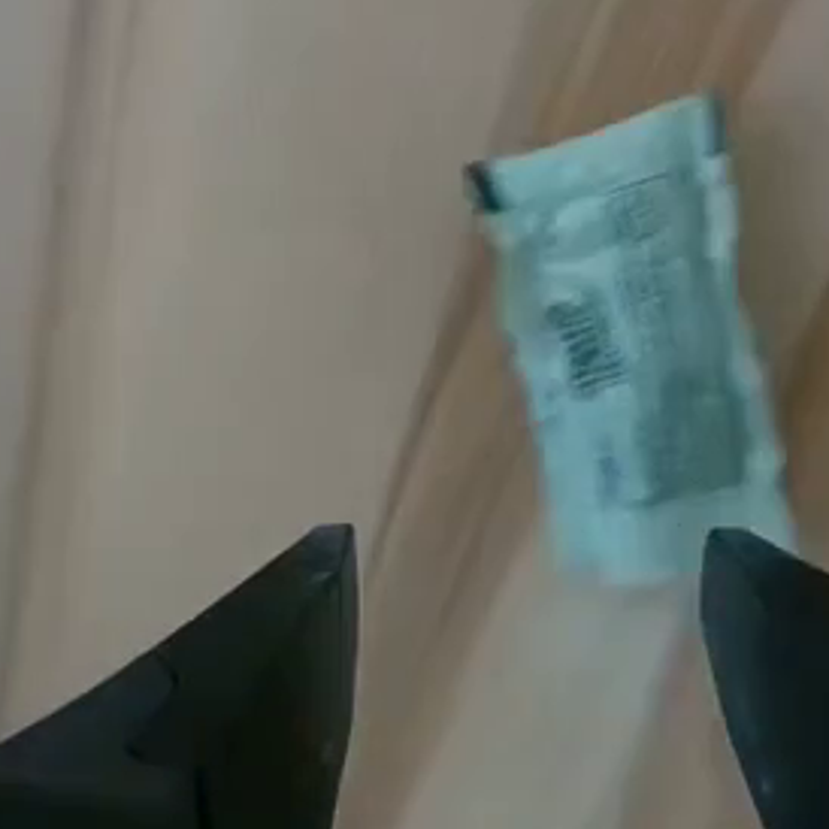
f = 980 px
Q1. The pale green paper sachet seen at (606,207) width?
A1. 0.03 metres.

Q2. Compute the depth of the pale green paper sachet seen at (606,207) in camera coordinates.
A2. 0.11 metres.

